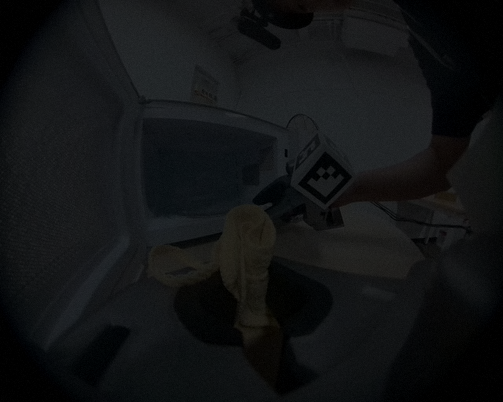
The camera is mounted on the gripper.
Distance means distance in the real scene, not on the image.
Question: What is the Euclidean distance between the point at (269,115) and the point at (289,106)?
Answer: Roughly 12 inches

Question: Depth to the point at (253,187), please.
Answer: Roughly 16 inches

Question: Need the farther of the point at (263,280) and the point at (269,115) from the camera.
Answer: The point at (269,115)

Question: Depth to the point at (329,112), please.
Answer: Roughly 46 inches

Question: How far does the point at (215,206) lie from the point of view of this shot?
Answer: Roughly 13 inches

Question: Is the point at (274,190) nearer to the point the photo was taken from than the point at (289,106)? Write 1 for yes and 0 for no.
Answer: 1

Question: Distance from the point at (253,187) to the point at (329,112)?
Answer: Roughly 66 inches

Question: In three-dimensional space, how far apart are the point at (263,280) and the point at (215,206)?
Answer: Roughly 11 inches

